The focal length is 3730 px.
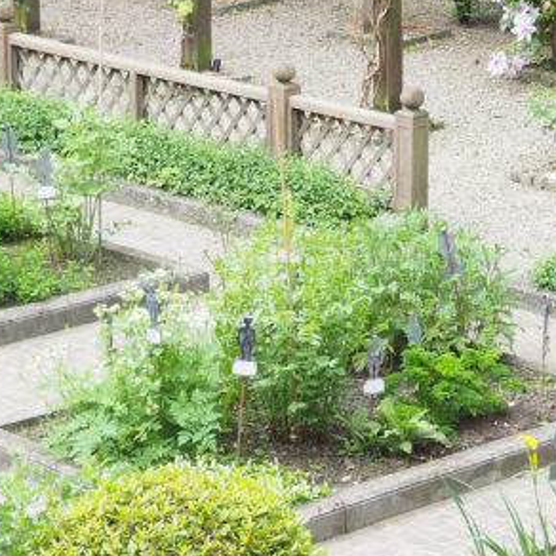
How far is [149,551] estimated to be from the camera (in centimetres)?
1051

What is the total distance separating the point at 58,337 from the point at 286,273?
327 cm

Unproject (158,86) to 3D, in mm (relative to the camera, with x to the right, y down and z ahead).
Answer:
(-802, -1290, 25128)

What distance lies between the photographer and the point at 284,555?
425 inches

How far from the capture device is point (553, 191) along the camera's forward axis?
950 inches

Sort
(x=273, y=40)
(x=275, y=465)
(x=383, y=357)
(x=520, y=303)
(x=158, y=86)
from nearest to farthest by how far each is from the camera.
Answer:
(x=275, y=465) < (x=383, y=357) < (x=520, y=303) < (x=158, y=86) < (x=273, y=40)

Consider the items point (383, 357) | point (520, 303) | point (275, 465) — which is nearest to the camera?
point (275, 465)

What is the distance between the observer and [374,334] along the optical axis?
16731 mm

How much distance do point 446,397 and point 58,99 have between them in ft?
32.8

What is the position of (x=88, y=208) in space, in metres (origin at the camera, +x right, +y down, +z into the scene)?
(-1.06, -0.39, 20.79)

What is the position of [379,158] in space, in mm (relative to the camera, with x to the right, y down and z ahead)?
(620, -724, 22656)

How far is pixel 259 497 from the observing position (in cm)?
1103

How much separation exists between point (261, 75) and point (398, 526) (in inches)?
548

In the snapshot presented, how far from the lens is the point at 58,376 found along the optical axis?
17.5 meters

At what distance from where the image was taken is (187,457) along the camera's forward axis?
1509 centimetres

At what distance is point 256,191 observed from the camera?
22.7 meters

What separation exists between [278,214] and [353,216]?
635 millimetres

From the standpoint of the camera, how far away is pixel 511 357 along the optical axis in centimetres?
1830

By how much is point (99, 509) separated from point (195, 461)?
15.2ft

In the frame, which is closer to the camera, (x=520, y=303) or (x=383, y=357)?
(x=383, y=357)

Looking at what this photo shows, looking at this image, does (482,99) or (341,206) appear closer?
(341,206)

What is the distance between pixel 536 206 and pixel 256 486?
1237 centimetres

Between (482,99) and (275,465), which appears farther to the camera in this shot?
(482,99)
